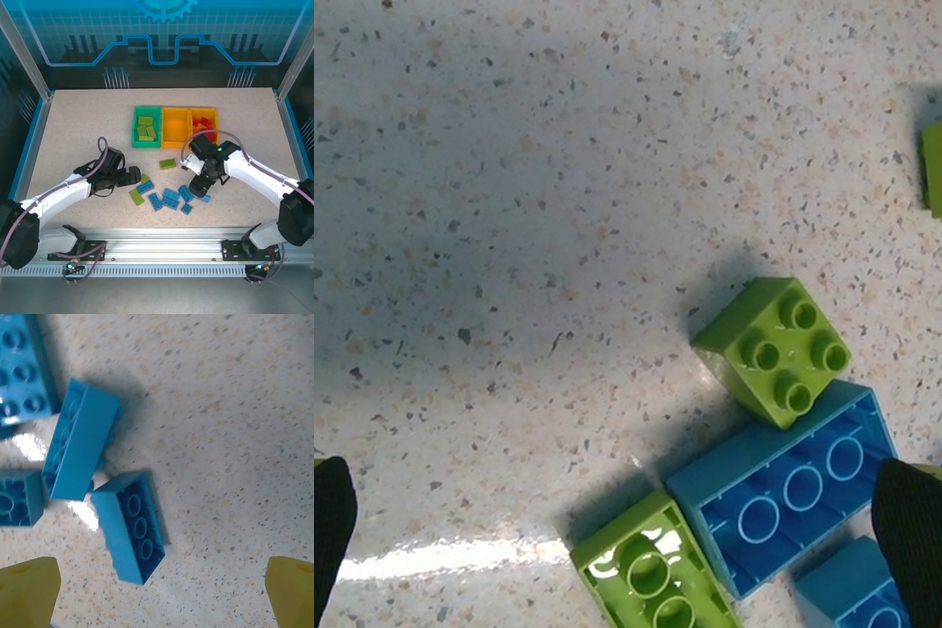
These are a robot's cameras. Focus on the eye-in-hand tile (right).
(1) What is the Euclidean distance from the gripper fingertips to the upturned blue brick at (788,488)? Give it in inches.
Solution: 3.4 inches
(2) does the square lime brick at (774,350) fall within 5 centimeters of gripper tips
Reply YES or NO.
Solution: NO
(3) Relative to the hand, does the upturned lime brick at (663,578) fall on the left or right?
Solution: Right
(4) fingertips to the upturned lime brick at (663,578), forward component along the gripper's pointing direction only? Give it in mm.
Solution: 31 millimeters
